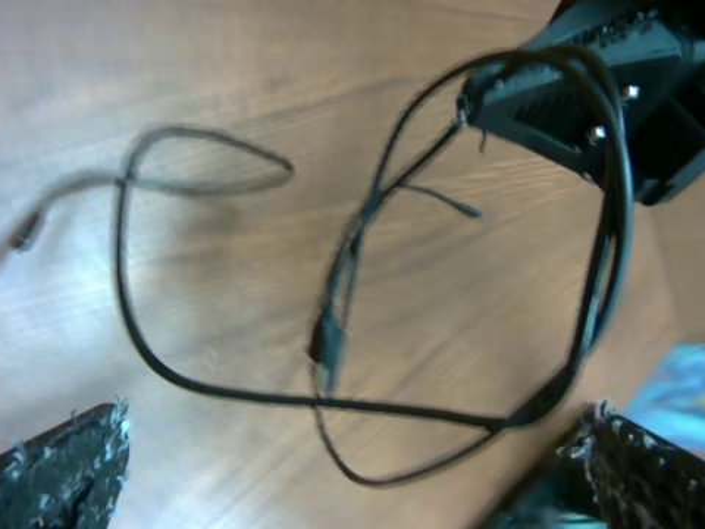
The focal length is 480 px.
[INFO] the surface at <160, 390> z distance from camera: 13.1 inches
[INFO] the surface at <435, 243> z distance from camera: 20.7 inches
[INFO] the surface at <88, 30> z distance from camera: 13.1 inches
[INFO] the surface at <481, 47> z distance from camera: 24.7 inches
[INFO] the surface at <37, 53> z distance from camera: 12.3 inches
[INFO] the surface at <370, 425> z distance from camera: 17.4 inches
